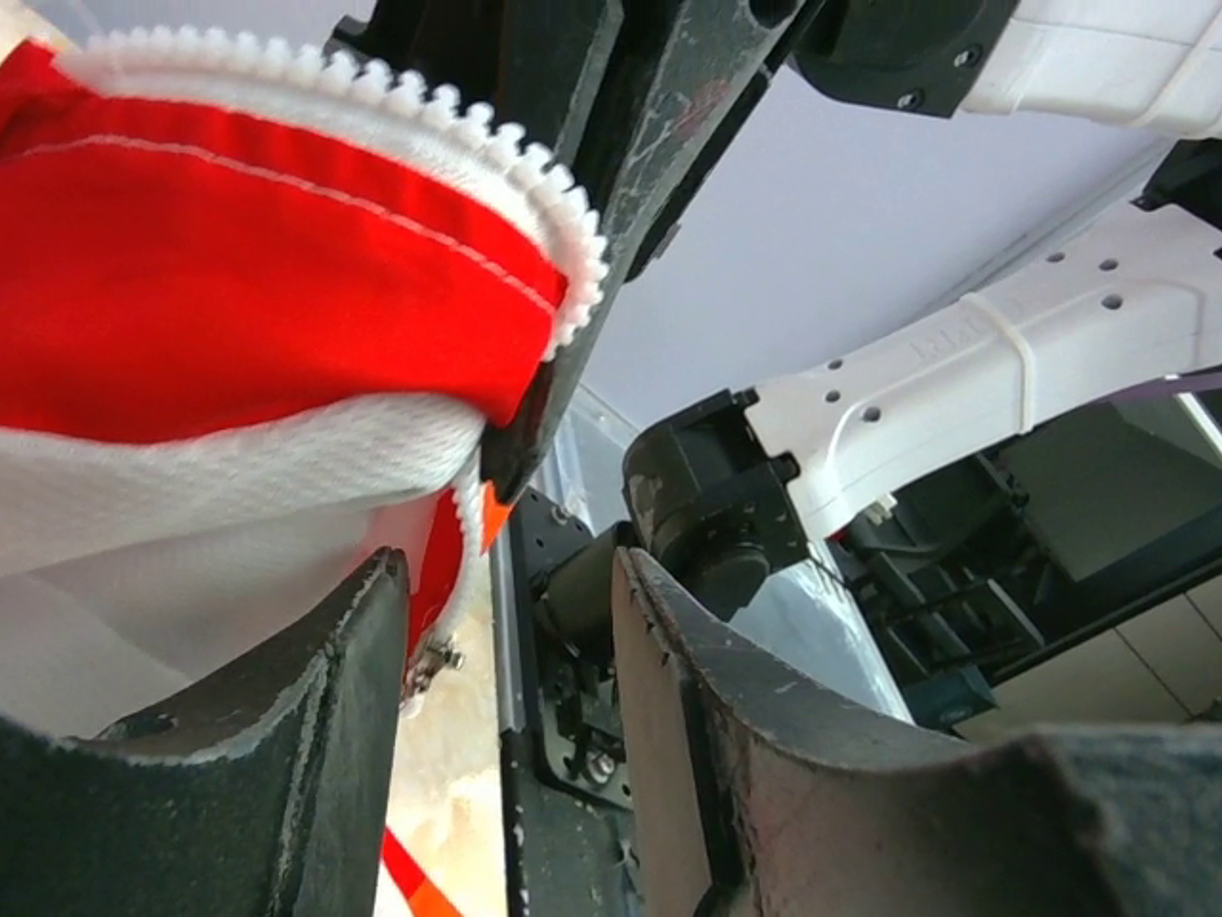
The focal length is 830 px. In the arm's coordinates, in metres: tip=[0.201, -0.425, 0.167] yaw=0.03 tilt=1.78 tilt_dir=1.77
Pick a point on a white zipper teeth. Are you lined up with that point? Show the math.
White zipper teeth: at (543, 180)
Spot straight below the gripper: (126, 901)
Error right in the image: about -0.043 m, ignoring height (the point only appears right of the landing spot because of the viewpoint)
Error up in the image: about -0.011 m, ignoring height (the point only appears above the landing spot because of the viewpoint)
Image right, in the arm's axes = (cos(yaw), sin(yaw)) = (cos(0.03), sin(0.03)) = (1.000, 0.030)
Image up, in the arm's axes = (-sin(yaw), cos(yaw)) = (-0.030, 1.000)
Move = error right * image right + error up * image up = -0.043 * (1.000, 0.030) + (-0.011) * (-0.030, 1.000) = (-0.043, -0.012) m
Goal = tip + move = (0.201, -0.425) + (-0.043, -0.012) = (0.158, -0.437) m
Length of the move = sqrt((-0.043)^2 + (-0.012)^2) = 0.045 m
Lined up (within 0.02 m)? 0.045 >= 0.02, so no
